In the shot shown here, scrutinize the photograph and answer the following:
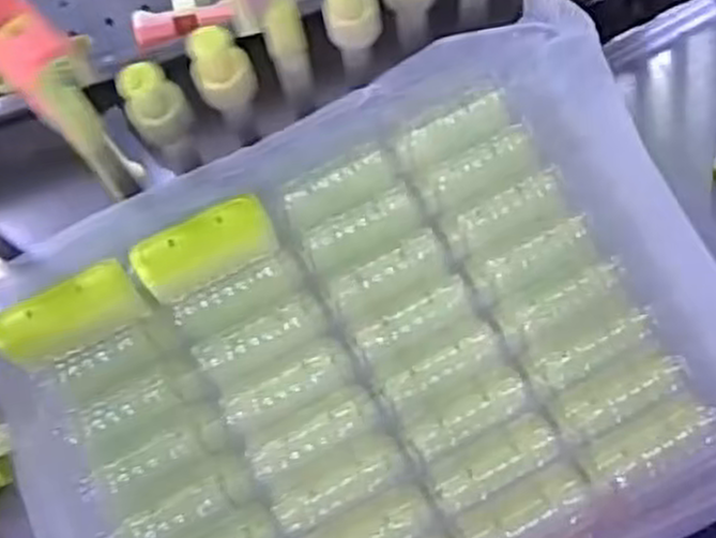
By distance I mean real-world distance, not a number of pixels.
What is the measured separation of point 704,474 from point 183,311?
0.29 metres

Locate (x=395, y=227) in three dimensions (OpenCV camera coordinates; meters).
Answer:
(0.022, -0.023, 0.478)

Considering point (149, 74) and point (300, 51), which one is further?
point (300, 51)

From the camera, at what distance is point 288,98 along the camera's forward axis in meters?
0.50

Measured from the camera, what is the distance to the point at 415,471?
0.45m

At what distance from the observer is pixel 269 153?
51.5cm

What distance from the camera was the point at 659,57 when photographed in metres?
0.65

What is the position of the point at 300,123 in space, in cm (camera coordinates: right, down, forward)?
(-3.3, -8.6, 51.6)

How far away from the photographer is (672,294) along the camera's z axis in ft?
1.53

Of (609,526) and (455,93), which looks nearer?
(609,526)

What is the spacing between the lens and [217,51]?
17.02 inches

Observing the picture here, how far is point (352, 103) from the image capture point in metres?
0.52

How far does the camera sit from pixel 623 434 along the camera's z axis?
1.472ft

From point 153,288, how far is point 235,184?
0.09m

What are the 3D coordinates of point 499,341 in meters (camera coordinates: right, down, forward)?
(0.082, 0.042, 0.474)

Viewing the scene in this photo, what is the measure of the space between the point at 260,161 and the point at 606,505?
28.2cm

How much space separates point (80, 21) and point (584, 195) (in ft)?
1.34

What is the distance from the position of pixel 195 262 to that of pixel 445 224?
148 mm

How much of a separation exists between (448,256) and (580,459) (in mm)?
143

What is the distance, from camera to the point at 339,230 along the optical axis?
466 mm

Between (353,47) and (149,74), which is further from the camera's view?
(353,47)
